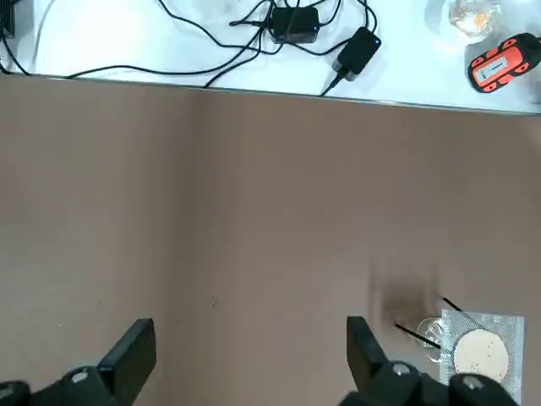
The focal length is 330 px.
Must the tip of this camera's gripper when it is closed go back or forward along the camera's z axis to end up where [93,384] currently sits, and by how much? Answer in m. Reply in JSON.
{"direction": "back", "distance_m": 0.065}

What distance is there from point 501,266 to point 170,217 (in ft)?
2.016

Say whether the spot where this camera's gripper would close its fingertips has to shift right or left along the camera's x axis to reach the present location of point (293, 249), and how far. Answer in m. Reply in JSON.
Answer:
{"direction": "right", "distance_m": 0.048}

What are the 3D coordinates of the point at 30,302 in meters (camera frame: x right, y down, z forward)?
(-0.400, 0.163, 0.539)

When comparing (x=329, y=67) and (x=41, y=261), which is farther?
(x=329, y=67)

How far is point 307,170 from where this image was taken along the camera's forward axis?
1.947ft

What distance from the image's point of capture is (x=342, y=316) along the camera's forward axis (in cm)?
57.9

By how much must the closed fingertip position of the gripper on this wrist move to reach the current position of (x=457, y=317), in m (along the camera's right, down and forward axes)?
(0.275, 0.108, 0.310)

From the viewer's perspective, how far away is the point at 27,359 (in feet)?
1.747

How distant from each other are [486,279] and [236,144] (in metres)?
0.525

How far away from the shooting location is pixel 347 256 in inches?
23.12

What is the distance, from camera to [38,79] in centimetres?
56.7

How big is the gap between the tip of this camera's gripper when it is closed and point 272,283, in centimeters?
42.7

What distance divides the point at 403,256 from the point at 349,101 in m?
0.302

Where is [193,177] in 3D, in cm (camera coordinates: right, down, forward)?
(-13.7, -4.8, 57.6)

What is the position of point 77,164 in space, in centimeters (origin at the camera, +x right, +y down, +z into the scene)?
(-33.6, -6.9, 56.2)

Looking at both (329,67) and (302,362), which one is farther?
(329,67)

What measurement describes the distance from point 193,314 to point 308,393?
24.3cm

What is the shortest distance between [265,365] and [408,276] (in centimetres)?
30.0

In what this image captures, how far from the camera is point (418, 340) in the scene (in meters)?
0.584

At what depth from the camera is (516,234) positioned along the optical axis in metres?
0.614

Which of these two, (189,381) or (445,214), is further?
(445,214)

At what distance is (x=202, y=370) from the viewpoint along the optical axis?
0.554 metres

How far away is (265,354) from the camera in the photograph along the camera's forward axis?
564 millimetres

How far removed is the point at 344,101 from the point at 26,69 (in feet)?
1.867
